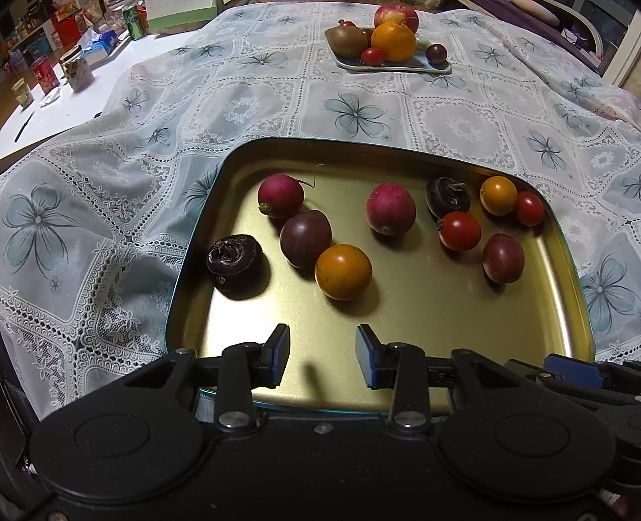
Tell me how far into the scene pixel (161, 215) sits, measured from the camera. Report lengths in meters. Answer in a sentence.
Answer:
From the lens, pixel (161, 215) is about 0.251 m away.
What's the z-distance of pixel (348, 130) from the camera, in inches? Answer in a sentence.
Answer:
In this image, the depth of pixel (348, 130) is roughly 11.7 in.
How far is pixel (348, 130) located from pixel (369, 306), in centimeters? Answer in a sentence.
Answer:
The straight-line distance between pixel (348, 130) and pixel (369, 306) is 19.1 cm.
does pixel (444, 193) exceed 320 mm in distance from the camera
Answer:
nope
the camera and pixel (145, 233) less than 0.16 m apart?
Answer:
nope
